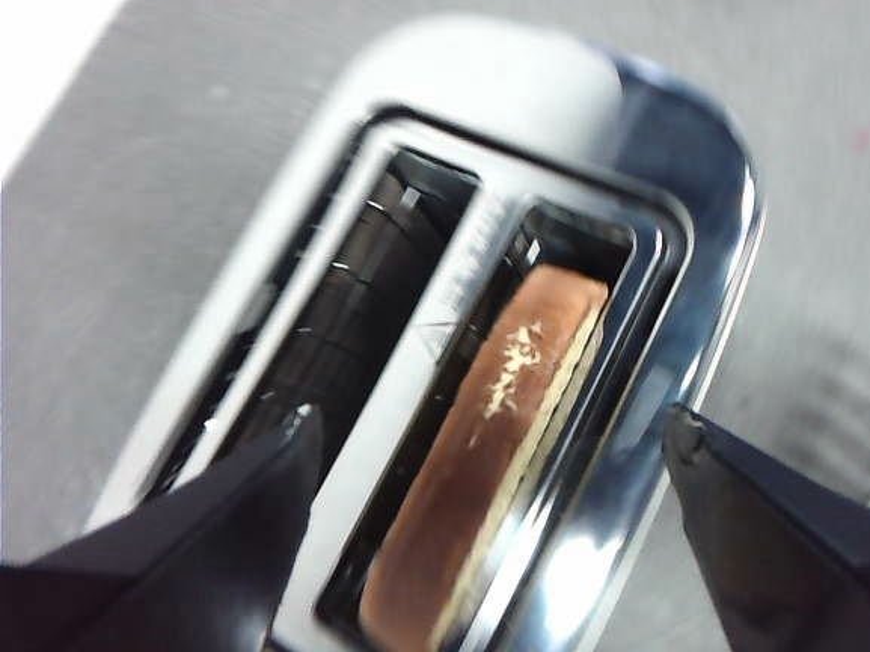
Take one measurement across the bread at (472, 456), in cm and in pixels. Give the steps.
True span ≈ 2.2 cm
Opposite edges: (435, 438), (519, 479)
Span in the image = √((519 - 435)² + (479 - 438)²) = 93 px
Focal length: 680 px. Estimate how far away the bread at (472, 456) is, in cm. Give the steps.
Distance = focal length · true span / span in the image = 680 · 2.2 / 93 = 16.1 cm
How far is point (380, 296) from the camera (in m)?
0.268
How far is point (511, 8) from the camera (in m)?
0.451
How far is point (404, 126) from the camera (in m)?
0.239
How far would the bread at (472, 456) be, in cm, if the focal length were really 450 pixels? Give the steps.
Distance = focal length · true span / span in the image = 450 · 2.2 / 93 = 10.6 cm
